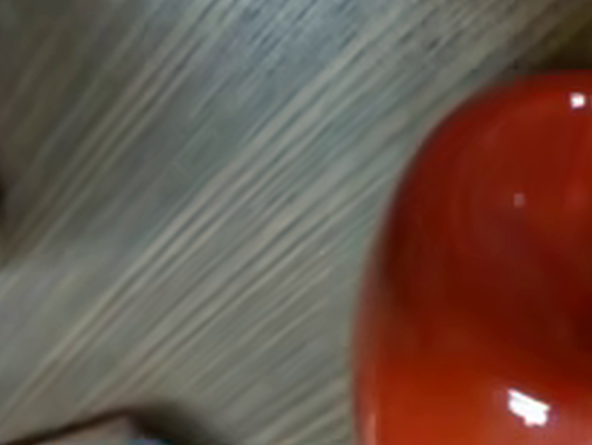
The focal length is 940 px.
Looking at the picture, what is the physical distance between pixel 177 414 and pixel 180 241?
5.7cm

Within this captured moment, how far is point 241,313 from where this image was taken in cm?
19.1

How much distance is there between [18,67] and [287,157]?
4.5cm

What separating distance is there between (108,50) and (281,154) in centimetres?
3.1

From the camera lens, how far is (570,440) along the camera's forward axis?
9.5 cm

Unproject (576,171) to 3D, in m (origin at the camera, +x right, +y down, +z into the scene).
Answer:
(0.032, -0.006, 0.105)

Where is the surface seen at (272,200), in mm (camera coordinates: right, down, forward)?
(-3, -4, 168)

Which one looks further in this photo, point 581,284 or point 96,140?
point 96,140

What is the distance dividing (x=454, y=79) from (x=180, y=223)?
0.205 ft

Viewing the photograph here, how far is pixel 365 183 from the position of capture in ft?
0.521

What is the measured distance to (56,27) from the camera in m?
0.156

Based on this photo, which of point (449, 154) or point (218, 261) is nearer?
point (449, 154)

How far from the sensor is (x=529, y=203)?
0.344ft

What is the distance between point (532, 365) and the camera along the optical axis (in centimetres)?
9.6

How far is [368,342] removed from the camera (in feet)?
0.379

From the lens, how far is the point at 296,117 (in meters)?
0.153

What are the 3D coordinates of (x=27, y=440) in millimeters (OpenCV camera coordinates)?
(-63, 53, 247)

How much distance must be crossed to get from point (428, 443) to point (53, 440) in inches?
6.03

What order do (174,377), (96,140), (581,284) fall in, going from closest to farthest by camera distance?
1. (581,284)
2. (96,140)
3. (174,377)

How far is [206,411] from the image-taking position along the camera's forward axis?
21.8 cm

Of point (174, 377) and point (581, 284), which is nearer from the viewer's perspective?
point (581, 284)

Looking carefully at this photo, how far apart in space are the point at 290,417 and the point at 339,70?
0.307 ft

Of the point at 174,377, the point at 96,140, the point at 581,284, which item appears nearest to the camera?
the point at 581,284
